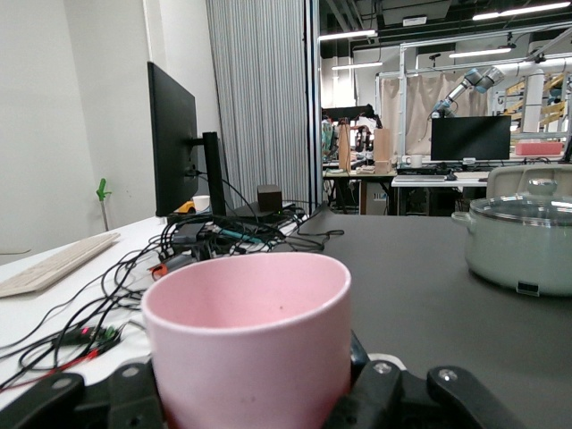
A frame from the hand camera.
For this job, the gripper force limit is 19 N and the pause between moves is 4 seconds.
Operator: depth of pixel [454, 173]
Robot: About 2.44 metres.
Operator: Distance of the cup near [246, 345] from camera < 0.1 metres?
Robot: Yes.
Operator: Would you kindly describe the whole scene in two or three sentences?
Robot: A pink cup sits in front of black gripper fingers, with a white desk full of tangled cables and a keyboard on the left and a dark grey surface with a pale green lidded pot on the right. A black monitor stands on the left. Further back there are more desks, another monitor, a robot arm and a beige curtain under bright ceiling lights.
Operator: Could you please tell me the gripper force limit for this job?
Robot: The gripper force limit is 19 N.
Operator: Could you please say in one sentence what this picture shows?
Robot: A robot's gripper is close to a pink cup at a cluttered workspace, with cables, monitors and a lidded pot around it.
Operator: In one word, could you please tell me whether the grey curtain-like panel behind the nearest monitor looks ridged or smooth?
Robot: Ridged
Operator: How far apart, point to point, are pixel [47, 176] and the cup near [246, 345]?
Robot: About 2.58 metres.
